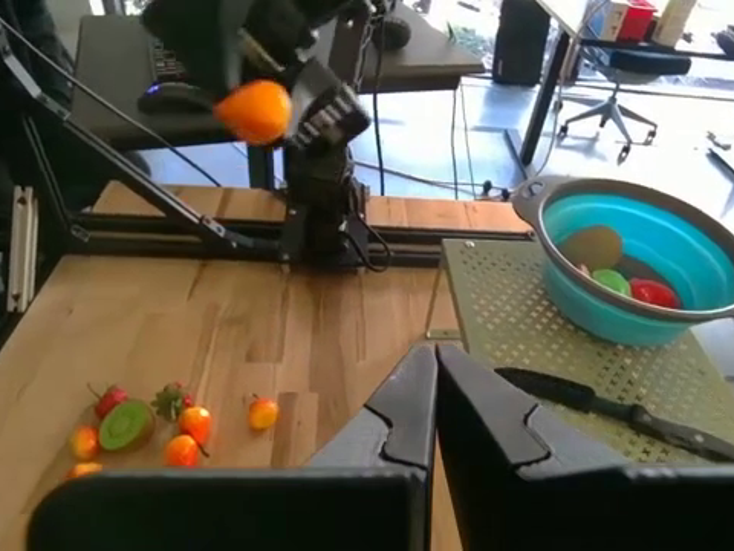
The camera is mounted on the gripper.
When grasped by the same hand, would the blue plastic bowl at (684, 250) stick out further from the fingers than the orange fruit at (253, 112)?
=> Yes.
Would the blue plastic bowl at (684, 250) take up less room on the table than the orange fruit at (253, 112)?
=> No.
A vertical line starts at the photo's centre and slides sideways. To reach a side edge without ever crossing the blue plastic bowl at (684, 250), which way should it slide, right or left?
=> Left.
